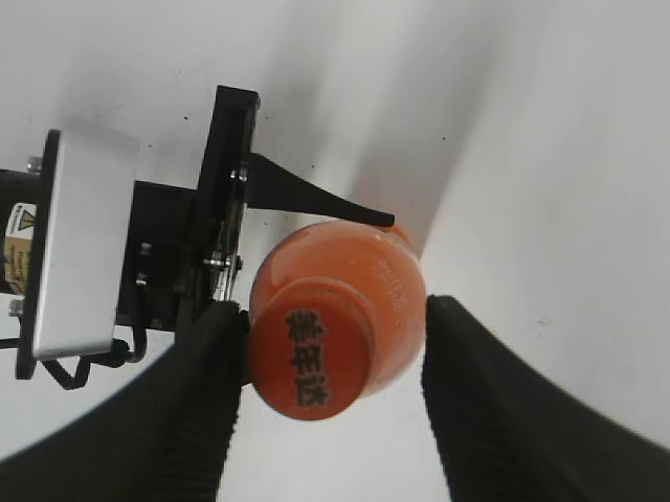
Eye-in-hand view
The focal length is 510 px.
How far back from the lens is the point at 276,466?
About 37.1 centimeters.
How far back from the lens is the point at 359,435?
About 36.1 centimeters.
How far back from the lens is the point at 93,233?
About 15.6 centimeters.
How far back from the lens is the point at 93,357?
About 26.1 centimeters.
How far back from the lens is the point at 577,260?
About 33.2 centimeters.
